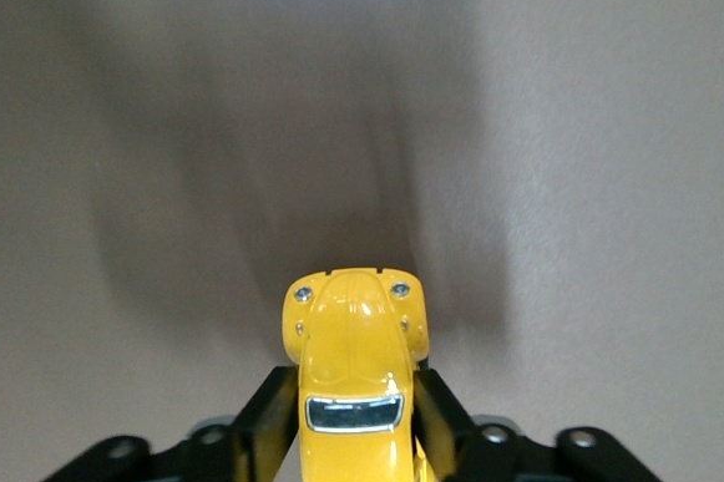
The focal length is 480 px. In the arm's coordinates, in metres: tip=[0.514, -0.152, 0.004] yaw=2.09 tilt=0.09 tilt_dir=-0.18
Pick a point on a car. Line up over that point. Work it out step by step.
Car: at (354, 390)
Where the gripper would land: (357, 387)
Offset right in the image ≈ 0.003 m
Offset up in the image ≈ 0.017 m
Image right, in the arm's axes = (cos(yaw), sin(yaw)) = (cos(2.09), sin(2.09)) = (-0.496, 0.868)
Image up, in the arm's axes = (-sin(yaw), cos(yaw)) = (-0.868, -0.496)
Move = offset right * image right + offset up * image up = 0.003 * (-0.496, 0.868) + 0.017 * (-0.868, -0.496) = (-0.016, -0.006) m
Goal = tip + move = (0.514, -0.152) + (-0.016, -0.006) = (0.498, -0.158) m
Distance to move = sqrt((-0.016)^2 + (-0.006)^2) = 0.017 m
Lined up before the move (within 0.02 m)? 0.017 < 0.02, so yes
